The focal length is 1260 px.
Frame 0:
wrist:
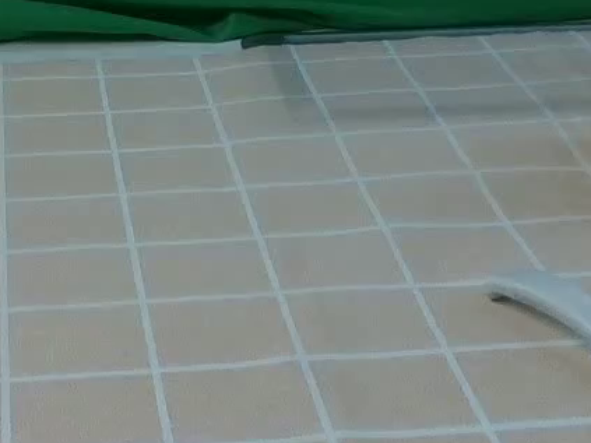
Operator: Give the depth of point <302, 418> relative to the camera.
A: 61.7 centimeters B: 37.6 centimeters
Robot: B
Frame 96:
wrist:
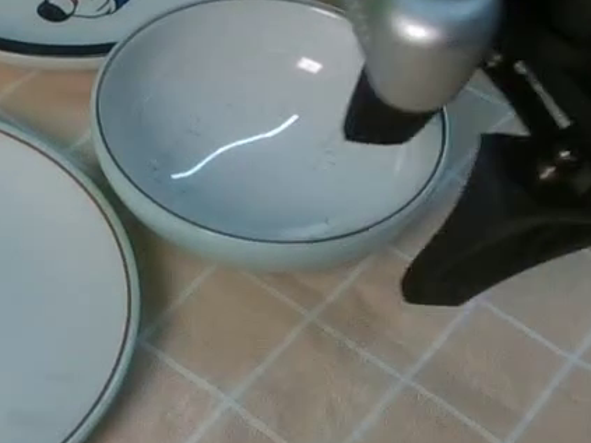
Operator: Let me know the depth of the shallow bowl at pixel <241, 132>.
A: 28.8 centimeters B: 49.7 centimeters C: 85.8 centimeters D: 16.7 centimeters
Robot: B
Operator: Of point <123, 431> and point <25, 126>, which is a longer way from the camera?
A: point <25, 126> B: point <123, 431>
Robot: A
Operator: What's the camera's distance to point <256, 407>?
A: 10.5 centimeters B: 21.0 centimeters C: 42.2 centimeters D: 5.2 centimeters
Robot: C
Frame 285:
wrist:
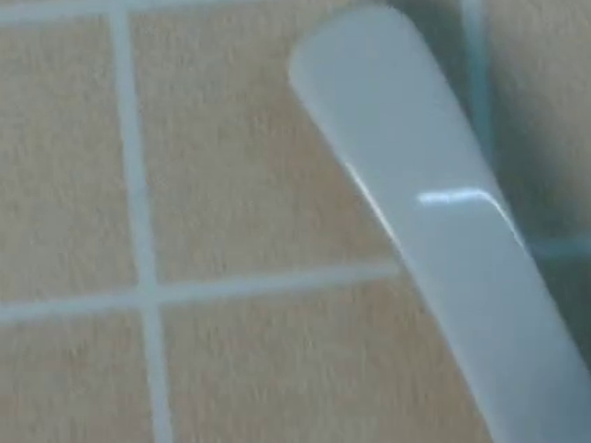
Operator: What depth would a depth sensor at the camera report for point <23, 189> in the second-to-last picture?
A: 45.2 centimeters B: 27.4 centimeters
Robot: A
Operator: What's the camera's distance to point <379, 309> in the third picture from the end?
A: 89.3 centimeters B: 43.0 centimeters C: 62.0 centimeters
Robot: B
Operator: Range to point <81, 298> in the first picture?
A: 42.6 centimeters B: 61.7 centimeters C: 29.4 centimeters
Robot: A
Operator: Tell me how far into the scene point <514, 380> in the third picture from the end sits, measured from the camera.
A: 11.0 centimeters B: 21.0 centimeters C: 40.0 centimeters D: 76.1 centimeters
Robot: C
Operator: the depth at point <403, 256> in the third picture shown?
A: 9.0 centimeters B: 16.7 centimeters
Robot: B
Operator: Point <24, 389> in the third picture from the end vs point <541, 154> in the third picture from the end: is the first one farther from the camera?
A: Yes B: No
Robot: B
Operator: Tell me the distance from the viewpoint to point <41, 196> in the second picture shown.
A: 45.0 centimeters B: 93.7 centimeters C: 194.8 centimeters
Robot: A
